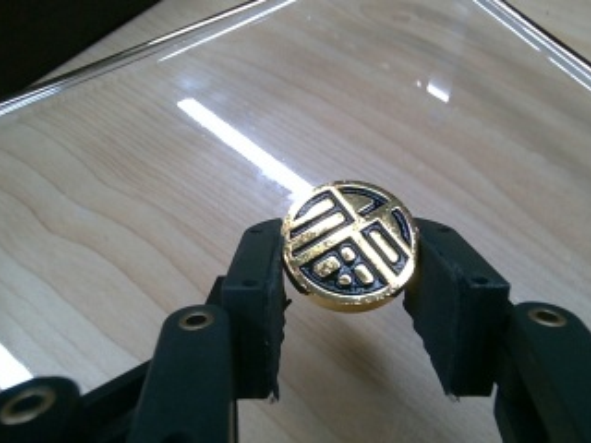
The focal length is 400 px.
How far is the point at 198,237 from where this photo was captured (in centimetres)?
15.6

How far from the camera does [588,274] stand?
139mm

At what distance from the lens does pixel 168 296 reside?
0.145 metres

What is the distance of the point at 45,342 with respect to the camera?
0.458 feet

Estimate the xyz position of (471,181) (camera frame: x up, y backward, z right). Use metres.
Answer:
(0.016, -0.160, 0.072)

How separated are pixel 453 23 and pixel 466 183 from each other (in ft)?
0.337

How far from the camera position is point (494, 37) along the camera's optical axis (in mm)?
201

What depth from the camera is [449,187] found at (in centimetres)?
16.0

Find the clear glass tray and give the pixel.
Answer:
(152, 139)

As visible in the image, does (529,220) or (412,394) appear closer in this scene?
(412,394)

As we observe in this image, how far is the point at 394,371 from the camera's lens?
12.8cm

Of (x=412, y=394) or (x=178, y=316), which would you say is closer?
(x=178, y=316)

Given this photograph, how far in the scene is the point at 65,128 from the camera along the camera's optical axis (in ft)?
0.618

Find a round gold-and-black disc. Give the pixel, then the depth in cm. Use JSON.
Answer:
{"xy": [349, 244], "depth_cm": 9.0}

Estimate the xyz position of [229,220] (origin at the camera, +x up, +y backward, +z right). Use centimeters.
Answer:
(0.0, -15.9, -2.5)

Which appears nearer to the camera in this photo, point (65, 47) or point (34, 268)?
point (34, 268)

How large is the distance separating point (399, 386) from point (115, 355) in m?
0.094

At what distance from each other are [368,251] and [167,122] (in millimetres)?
134

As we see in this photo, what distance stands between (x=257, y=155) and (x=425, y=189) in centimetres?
7.2
